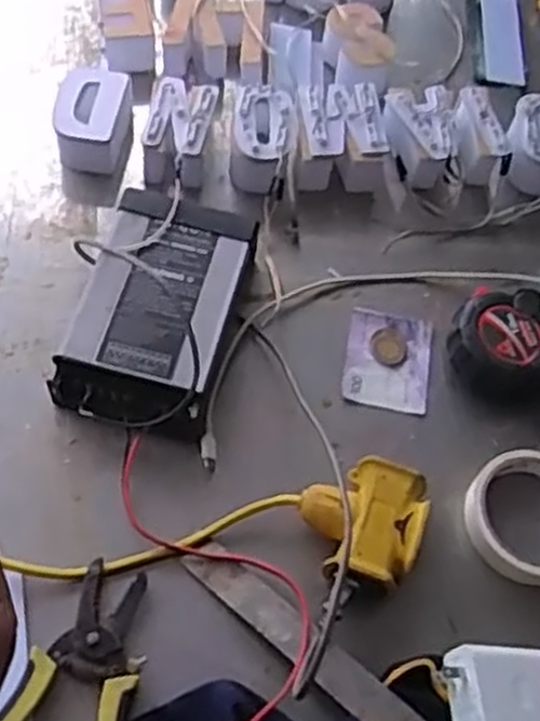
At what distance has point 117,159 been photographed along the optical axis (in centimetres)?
74.6

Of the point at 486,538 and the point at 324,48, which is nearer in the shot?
the point at 486,538

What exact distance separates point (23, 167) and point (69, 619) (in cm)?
39.0

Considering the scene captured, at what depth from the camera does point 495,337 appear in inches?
26.31

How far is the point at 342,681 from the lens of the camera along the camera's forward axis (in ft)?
1.82

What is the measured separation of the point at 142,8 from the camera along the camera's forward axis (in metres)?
0.80

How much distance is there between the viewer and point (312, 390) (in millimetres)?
677

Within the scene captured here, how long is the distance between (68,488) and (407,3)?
63.7 cm

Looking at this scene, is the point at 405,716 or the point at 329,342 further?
the point at 329,342

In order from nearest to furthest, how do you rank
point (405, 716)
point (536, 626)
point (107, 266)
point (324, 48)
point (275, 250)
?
1. point (405, 716)
2. point (536, 626)
3. point (107, 266)
4. point (275, 250)
5. point (324, 48)

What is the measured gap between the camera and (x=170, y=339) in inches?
24.45

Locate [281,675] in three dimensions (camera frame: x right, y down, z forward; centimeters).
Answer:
(0.7, 19.6, 55.7)

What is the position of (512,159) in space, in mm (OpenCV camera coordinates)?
(214, -177, 757)

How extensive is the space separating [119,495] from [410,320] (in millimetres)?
270

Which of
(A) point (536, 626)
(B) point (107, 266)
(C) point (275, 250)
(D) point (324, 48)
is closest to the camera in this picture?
(A) point (536, 626)

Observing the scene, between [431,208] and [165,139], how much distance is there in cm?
24.2

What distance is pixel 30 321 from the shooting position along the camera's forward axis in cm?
66.4

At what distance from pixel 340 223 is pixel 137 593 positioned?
1.191ft

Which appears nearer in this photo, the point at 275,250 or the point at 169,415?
the point at 169,415

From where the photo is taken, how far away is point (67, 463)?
24.68 inches

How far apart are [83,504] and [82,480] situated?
1.7cm

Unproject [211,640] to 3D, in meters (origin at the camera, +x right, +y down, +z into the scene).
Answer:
(-0.038, 0.179, 0.567)

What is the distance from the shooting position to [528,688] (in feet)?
1.77
